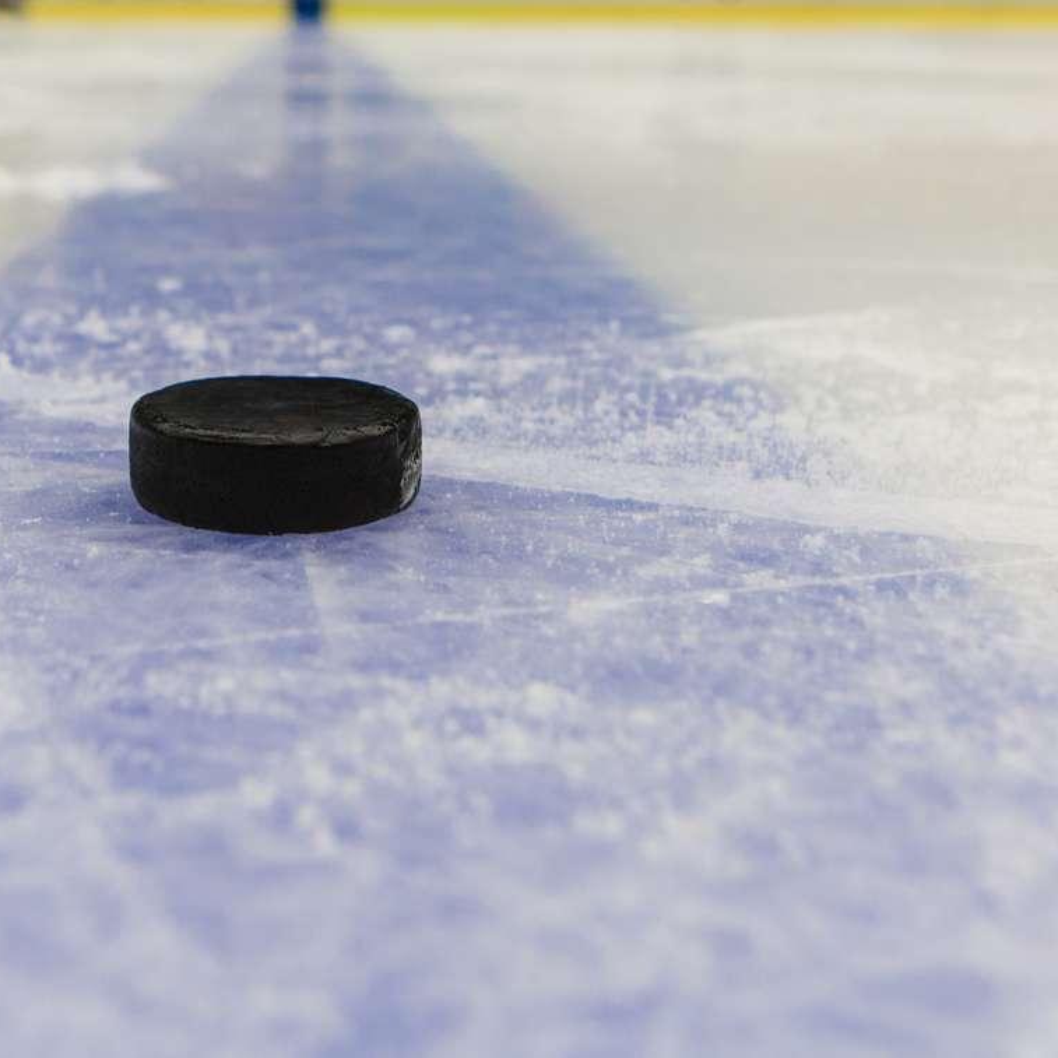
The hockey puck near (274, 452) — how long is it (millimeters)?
76mm.
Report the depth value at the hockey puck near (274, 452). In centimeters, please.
63.1cm.
